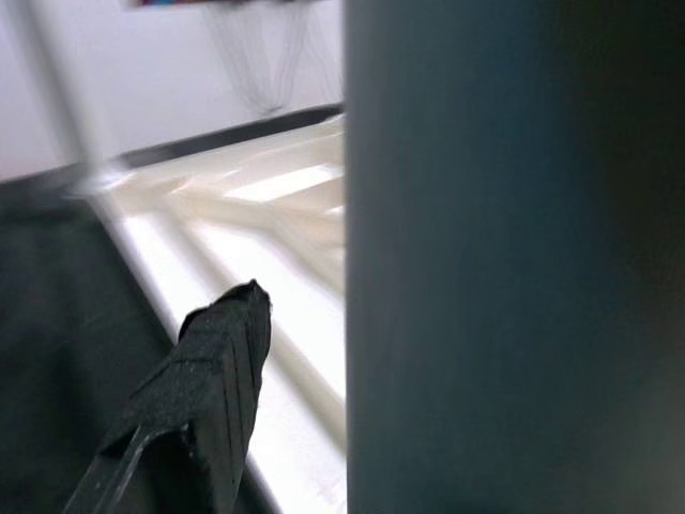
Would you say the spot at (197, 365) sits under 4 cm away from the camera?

Nope

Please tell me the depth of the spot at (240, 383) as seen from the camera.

Approx. 8.1 cm

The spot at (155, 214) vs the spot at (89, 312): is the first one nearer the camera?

Nope

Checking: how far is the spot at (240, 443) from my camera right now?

Approx. 7.8 cm

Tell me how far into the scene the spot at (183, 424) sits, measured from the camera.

Approx. 6.0 cm

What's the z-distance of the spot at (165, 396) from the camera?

Approx. 6.5 cm

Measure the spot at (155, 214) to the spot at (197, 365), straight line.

Approx. 40.0 cm

